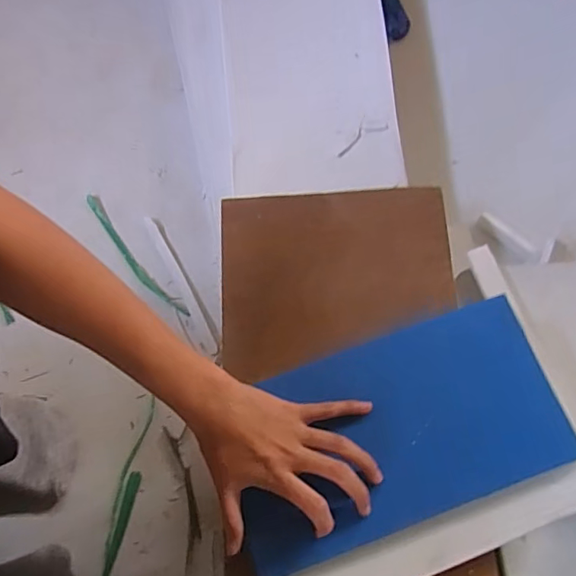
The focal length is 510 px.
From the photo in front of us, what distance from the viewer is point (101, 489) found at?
0.51 m

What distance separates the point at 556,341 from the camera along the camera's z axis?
20.70 inches

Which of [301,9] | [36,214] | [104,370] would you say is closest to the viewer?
[36,214]

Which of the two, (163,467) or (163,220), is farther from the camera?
(163,220)

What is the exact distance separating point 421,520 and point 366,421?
0.09m

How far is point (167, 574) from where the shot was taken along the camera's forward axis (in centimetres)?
47.0

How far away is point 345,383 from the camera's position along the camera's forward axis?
444 millimetres

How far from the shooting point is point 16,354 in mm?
545

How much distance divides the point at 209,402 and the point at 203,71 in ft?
1.41

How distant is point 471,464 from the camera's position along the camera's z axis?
0.42 m

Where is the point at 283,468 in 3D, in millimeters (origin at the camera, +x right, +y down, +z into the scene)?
(-3, 139, 394)

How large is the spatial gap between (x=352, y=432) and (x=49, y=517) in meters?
0.31

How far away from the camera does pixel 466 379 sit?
43.1cm

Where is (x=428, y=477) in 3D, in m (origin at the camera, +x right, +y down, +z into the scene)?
(0.116, 0.156, 0.419)

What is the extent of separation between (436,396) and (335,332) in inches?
4.46

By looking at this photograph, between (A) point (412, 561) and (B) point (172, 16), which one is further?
(B) point (172, 16)

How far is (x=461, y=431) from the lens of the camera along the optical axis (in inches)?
16.69

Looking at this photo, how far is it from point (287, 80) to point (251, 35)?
0.254 ft

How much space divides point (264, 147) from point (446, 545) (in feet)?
1.44

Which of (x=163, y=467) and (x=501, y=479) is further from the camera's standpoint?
(x=163, y=467)

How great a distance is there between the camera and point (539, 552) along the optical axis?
44.2 cm

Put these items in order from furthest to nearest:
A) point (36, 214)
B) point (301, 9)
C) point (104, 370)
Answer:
point (301, 9), point (104, 370), point (36, 214)

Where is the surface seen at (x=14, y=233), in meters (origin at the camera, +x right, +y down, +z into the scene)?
(-0.160, -0.031, 0.303)
